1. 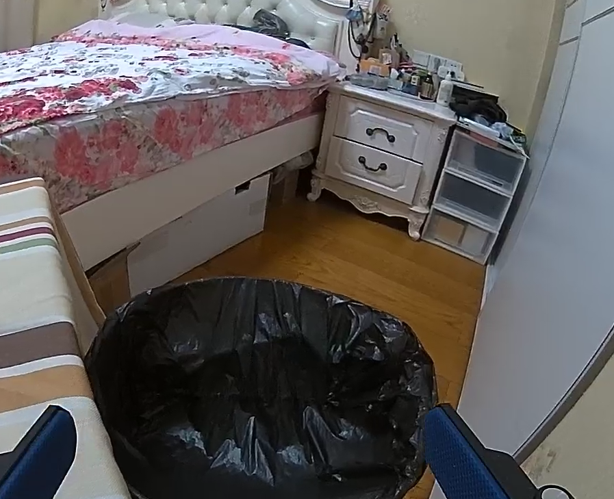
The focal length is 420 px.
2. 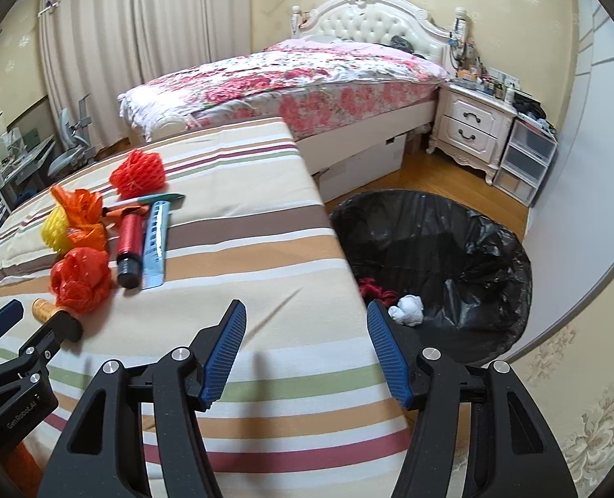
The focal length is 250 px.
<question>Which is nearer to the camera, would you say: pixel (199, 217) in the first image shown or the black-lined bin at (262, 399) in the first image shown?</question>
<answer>black-lined bin at (262, 399) in the first image shown</answer>
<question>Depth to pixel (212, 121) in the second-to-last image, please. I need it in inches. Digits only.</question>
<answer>43.7</answer>
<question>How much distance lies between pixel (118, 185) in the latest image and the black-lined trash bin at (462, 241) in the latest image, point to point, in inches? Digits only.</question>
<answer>17.9</answer>
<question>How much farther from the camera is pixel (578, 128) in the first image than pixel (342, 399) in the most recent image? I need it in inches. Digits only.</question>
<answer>26.7</answer>
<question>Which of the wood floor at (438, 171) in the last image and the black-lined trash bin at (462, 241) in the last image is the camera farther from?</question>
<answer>wood floor</answer>
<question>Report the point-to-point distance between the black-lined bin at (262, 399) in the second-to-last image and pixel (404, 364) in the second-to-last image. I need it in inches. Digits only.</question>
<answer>5.5</answer>
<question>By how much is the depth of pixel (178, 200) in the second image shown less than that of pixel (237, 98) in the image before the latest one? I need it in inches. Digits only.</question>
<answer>37.2</answer>
